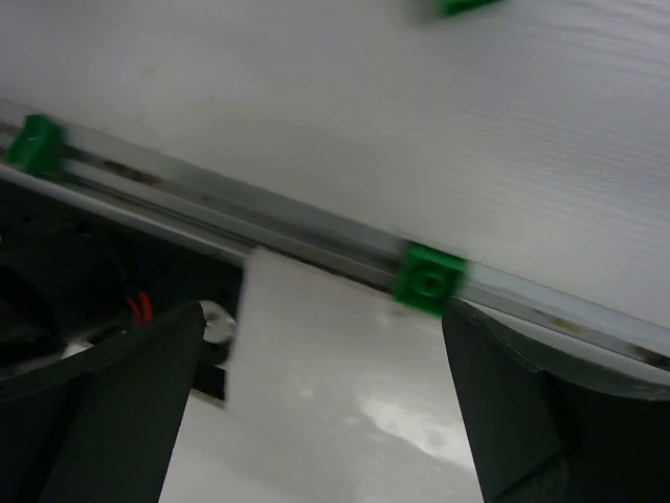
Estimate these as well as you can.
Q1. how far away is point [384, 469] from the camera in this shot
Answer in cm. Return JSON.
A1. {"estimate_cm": 27.2}

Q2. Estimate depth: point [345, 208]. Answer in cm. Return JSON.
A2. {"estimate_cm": 21.6}

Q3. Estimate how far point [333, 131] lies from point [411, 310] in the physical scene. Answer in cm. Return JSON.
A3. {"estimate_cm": 10.3}

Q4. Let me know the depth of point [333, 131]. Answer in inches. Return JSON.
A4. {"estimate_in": 8.0}

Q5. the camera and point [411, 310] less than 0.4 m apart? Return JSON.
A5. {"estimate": true}

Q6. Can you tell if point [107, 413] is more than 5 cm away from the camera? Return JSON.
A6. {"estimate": true}

